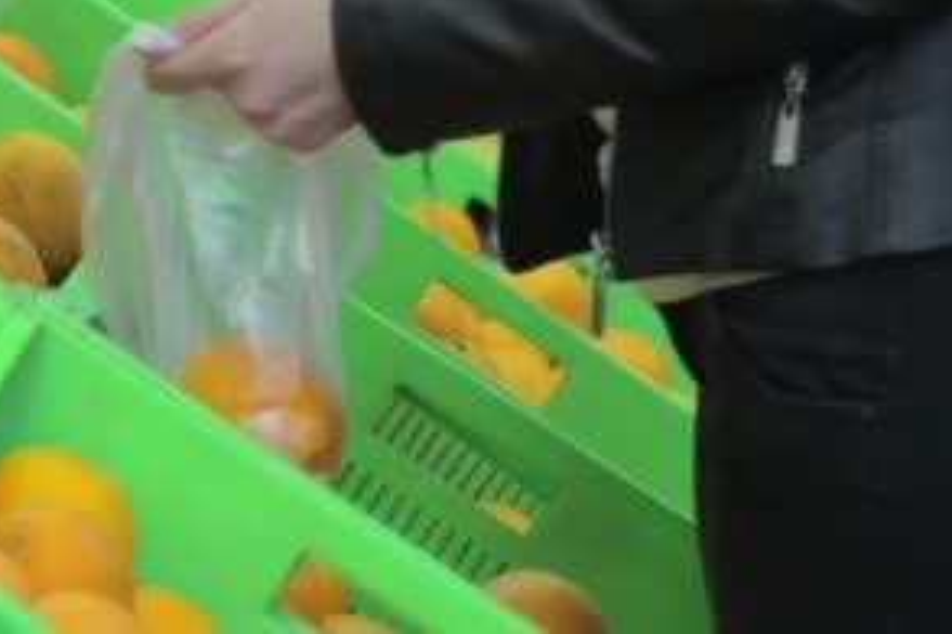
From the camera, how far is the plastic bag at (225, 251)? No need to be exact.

243 cm.

